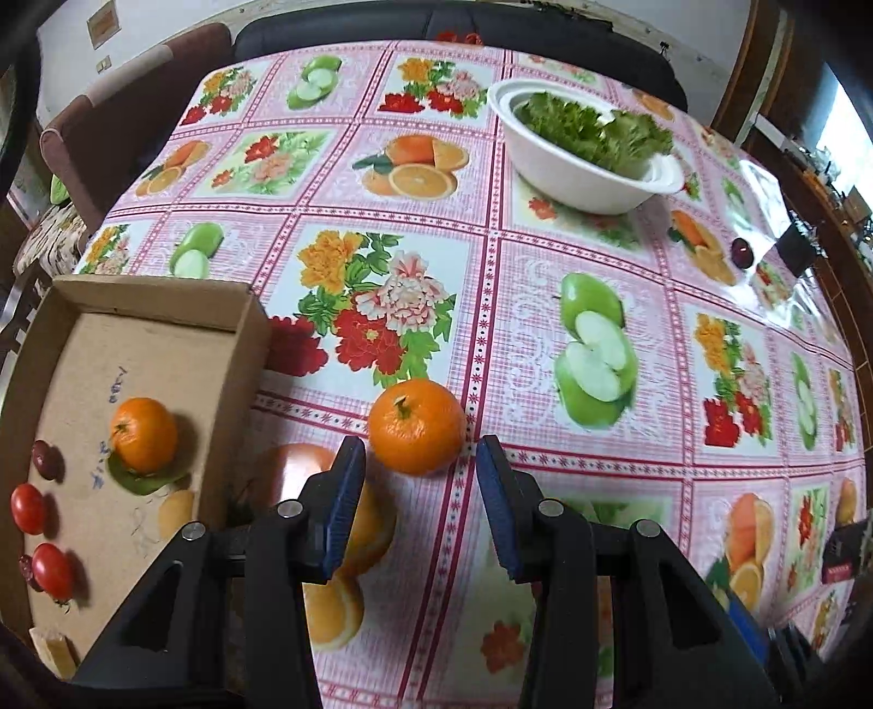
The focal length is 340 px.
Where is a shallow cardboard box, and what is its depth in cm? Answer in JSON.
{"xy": [249, 349], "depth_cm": 12.5}
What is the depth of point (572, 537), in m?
0.064
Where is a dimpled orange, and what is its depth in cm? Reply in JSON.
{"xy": [143, 442], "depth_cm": 9.9}
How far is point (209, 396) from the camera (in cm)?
13.6
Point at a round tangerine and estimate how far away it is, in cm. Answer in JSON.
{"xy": [418, 426], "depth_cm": 10.9}
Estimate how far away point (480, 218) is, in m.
0.189
